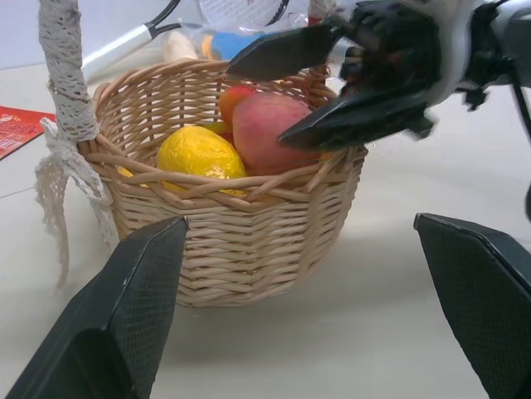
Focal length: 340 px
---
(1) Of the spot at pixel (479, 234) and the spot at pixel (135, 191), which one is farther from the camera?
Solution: spot at pixel (135, 191)
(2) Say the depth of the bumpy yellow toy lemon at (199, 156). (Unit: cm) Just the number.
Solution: 22
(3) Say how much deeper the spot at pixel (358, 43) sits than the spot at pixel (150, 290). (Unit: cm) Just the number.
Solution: 13
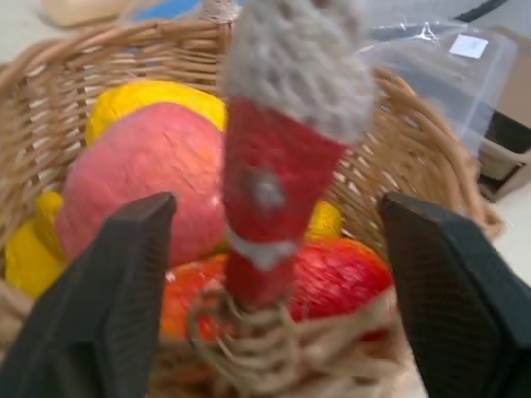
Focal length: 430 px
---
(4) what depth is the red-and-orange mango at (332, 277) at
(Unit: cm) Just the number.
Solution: 15
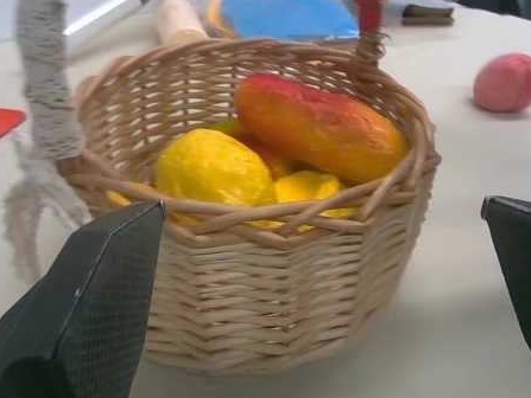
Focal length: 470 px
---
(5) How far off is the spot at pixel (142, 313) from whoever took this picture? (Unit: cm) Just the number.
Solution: 9
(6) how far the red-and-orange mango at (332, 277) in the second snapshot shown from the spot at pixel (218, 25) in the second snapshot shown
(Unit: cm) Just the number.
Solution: 16
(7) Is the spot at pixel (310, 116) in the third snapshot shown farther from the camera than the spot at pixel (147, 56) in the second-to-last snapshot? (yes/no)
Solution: yes
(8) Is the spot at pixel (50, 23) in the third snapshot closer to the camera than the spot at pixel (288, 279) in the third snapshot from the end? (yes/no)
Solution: yes
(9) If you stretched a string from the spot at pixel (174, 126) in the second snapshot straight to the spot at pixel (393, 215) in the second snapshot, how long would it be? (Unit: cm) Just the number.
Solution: 9
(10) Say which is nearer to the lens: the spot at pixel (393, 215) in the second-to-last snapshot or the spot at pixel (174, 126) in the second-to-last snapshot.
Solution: spot at pixel (393, 215) in the second-to-last snapshot
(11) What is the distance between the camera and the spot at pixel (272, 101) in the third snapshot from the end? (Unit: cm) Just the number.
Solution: 24
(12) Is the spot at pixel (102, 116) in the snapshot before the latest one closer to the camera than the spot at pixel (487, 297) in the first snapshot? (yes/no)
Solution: no
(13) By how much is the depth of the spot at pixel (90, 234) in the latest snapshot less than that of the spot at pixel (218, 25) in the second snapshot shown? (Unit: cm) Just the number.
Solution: 16
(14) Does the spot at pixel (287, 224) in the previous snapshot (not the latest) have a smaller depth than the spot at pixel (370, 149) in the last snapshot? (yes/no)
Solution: yes
